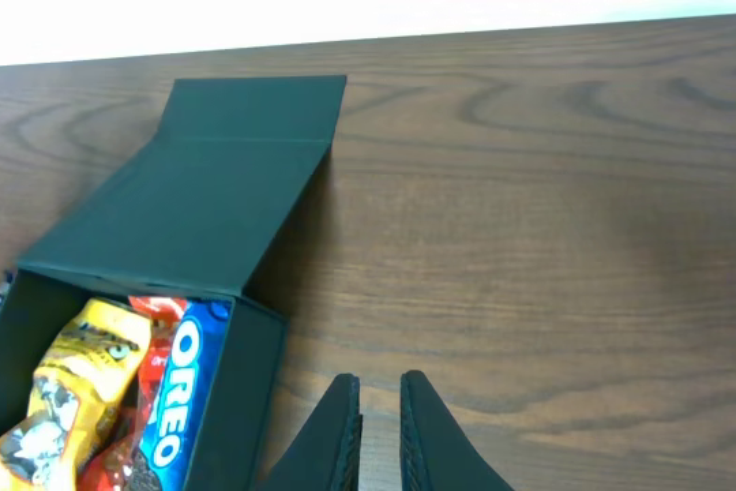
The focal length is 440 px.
(1) Across and up/down, how far is the blue packet at [161, 463] from where the TCP is pointing? Use mm. Answer in JSON. Use signs: + is right and down.
Solution: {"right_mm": -126, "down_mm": 155}
(2) Could you estimate how far the blue packet at [161, 463] is from the camera? Use mm. Answer in JSON.
Solution: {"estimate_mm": 259}
